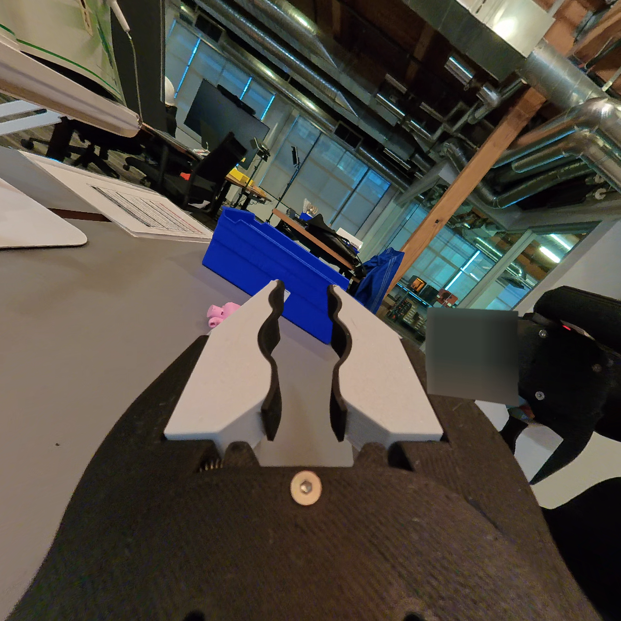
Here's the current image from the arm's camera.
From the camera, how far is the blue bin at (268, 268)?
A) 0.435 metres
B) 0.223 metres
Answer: A)
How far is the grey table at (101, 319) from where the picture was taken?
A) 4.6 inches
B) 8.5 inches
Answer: B)
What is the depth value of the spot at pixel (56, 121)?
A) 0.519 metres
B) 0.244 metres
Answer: B)
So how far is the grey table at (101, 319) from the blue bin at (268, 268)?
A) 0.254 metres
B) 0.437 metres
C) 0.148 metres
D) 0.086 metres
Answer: A)
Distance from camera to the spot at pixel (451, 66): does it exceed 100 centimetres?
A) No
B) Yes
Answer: B)
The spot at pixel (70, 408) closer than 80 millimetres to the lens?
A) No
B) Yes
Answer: A)
